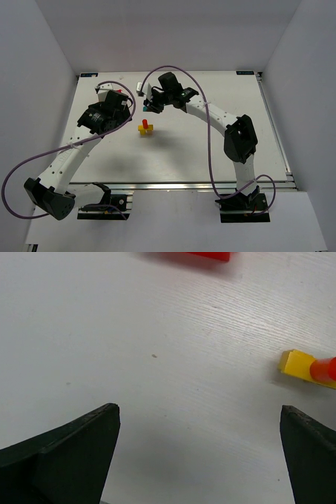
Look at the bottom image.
What's the distance from the claw tips to the yellow block at [297, 362]? I need it in inches. Format: JSON
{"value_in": 7.9}
